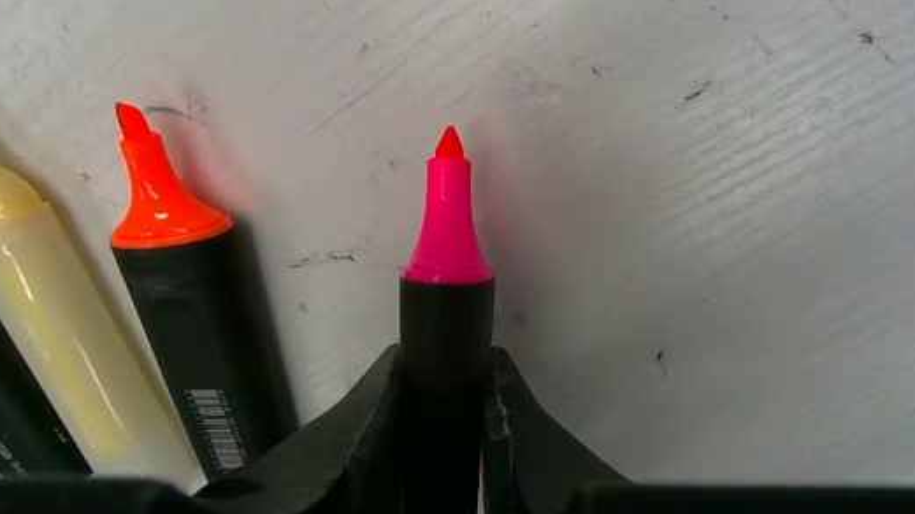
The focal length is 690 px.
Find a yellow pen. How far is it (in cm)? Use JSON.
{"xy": [11, 241], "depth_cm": 14.9}
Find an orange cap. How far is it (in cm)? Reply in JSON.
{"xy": [167, 216], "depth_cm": 14.0}
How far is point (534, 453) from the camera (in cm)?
8.9
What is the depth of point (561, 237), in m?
0.140
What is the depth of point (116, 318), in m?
0.166
